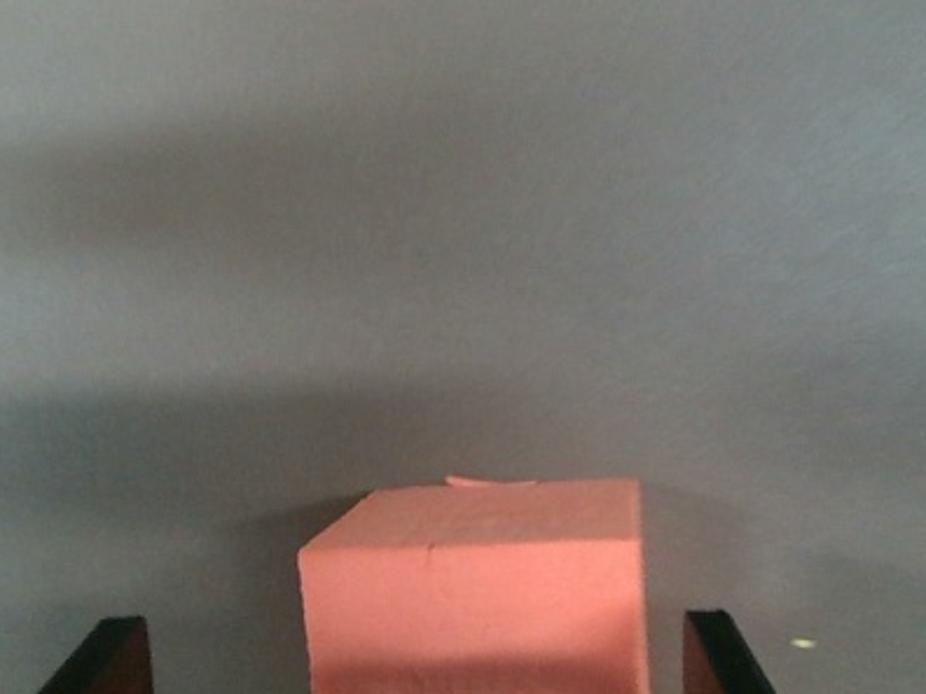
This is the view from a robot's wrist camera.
* **the orange block at (475,667) side relative to gripper (left/right):** right
